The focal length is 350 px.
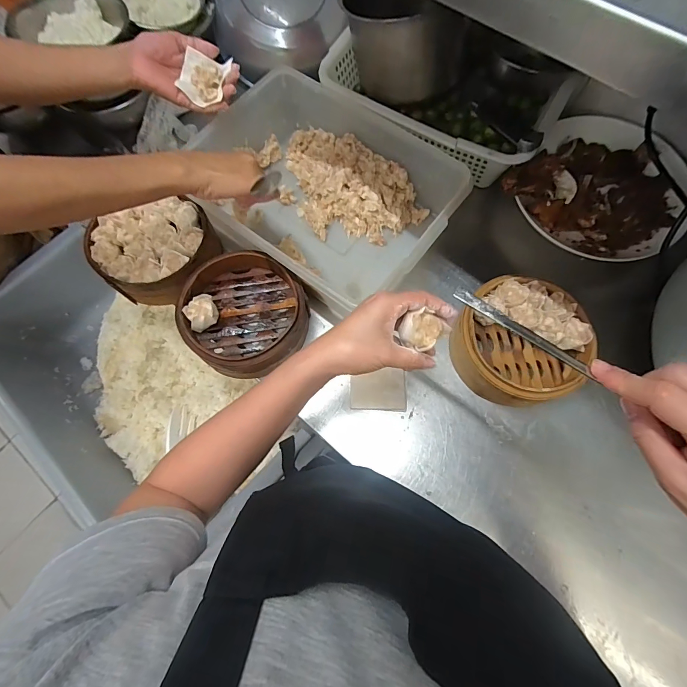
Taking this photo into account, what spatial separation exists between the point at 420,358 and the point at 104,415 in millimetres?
644

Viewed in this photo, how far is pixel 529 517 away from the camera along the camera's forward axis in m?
0.434

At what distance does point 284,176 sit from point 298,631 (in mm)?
594

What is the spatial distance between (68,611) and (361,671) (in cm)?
13.8

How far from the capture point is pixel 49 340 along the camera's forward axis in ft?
2.487

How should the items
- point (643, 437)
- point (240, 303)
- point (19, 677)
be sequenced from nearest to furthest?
1. point (19, 677)
2. point (643, 437)
3. point (240, 303)

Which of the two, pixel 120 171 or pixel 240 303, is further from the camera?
pixel 240 303

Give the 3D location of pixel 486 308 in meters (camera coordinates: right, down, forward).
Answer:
(0.106, -0.026, 0.259)

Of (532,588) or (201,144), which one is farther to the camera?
(201,144)

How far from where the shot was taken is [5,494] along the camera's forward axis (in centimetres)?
135.2

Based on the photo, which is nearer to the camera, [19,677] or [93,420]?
[19,677]

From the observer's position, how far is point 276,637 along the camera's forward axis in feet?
0.524

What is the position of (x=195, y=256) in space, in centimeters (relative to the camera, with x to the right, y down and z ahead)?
(-20.2, -11.9, 47.8)

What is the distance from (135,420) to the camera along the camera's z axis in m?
0.661

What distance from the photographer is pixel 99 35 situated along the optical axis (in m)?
0.534

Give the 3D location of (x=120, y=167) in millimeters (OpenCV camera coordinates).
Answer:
(-222, -175, 347)

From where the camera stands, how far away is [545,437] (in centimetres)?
45.7

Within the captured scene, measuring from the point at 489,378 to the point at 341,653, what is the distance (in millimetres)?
334

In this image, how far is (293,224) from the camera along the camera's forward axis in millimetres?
566

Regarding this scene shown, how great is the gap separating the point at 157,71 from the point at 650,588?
2.824ft

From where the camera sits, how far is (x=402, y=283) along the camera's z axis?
0.543 metres

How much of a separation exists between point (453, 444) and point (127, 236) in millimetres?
529

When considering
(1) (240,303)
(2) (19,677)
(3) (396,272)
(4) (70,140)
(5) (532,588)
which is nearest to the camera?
(2) (19,677)
